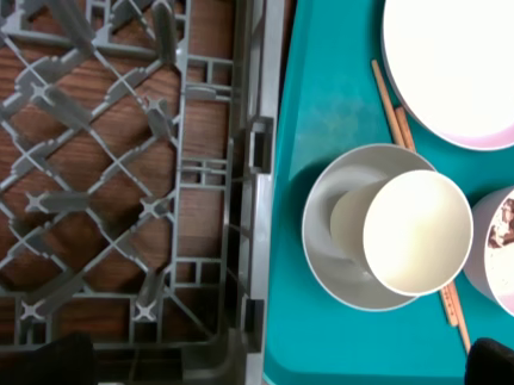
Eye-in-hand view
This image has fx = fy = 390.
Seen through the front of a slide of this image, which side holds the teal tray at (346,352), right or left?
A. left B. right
B.

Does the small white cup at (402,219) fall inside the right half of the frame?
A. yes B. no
A.

